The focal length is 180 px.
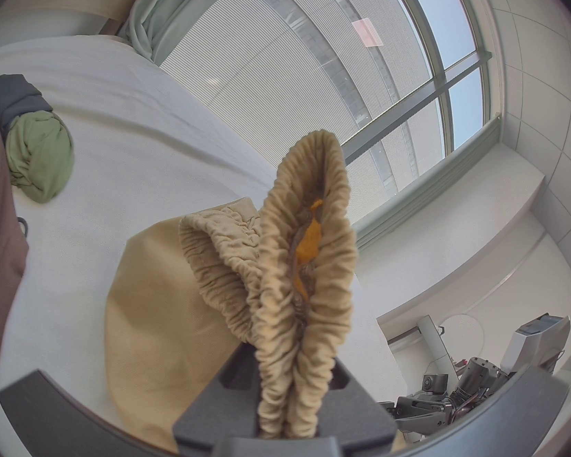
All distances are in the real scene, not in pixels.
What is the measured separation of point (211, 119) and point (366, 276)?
6.508 feet

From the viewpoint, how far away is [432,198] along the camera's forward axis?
1.623m

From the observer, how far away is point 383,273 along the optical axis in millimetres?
1757

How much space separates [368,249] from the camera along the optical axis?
75.97 inches

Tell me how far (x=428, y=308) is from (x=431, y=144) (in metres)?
1.955

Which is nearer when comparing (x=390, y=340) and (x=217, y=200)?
(x=217, y=200)

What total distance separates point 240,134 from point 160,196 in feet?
3.277

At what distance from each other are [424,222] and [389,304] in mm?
962

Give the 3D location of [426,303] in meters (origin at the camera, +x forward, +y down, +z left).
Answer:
(1.853, 0.961, -1.846)

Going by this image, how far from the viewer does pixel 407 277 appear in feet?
5.242

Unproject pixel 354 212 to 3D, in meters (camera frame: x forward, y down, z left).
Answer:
(1.695, -0.161, -0.676)

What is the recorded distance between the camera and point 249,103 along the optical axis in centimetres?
95.0

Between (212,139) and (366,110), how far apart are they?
3.931 feet

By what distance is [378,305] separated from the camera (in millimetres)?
1676

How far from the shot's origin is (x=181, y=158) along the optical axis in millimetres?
352

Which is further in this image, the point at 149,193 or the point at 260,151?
the point at 260,151

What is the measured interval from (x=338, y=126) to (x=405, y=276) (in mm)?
1571

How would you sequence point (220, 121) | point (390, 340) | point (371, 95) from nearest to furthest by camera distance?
point (220, 121)
point (371, 95)
point (390, 340)

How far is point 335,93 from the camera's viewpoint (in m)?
1.010

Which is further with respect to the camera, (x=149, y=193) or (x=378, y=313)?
(x=378, y=313)

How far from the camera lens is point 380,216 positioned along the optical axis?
1.659m

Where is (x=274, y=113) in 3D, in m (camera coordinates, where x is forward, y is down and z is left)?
(1.033, -0.745, 0.066)

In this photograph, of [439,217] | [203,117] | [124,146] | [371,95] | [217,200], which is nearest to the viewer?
[124,146]
